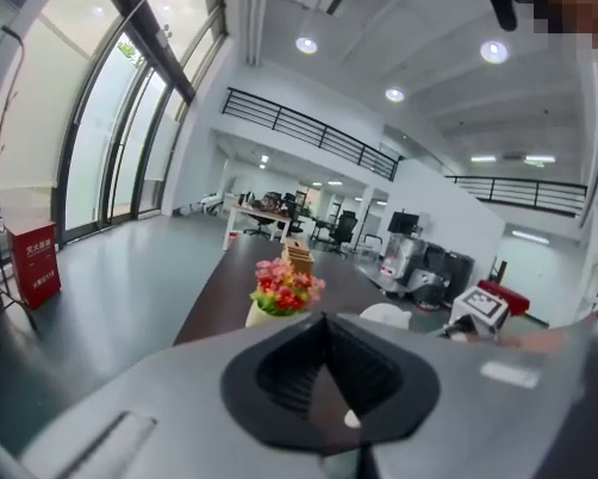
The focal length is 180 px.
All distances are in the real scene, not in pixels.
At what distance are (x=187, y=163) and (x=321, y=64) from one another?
465.7 cm

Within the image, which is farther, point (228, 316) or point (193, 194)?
point (193, 194)

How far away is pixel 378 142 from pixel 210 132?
5220 millimetres

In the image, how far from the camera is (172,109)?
2.493 meters

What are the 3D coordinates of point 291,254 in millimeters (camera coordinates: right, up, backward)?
(-36, -69, -834)

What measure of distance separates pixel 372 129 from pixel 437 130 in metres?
3.435

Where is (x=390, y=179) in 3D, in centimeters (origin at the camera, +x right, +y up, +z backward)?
(319.8, 212.7, -564.4)

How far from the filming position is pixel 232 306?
48.2 cm

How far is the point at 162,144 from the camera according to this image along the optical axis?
2.672m

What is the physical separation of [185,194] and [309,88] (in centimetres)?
452.3

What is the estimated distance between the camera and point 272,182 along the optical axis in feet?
28.495

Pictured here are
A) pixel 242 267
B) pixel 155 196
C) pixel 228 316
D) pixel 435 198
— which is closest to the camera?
pixel 228 316

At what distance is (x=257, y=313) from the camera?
39.5 centimetres

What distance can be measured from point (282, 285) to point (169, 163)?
4.090 metres

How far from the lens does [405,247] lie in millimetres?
3042

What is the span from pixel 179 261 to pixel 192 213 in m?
2.915

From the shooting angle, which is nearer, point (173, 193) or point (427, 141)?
point (173, 193)

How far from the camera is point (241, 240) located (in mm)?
1096

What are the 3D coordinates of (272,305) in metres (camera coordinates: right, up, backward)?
(-0.056, -0.135, -0.359)

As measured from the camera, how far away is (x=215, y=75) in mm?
2779

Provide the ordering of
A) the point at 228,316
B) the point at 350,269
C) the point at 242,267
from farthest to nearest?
the point at 350,269, the point at 242,267, the point at 228,316

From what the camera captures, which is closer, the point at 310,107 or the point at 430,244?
the point at 430,244

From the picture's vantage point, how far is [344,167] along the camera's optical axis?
5.096 m
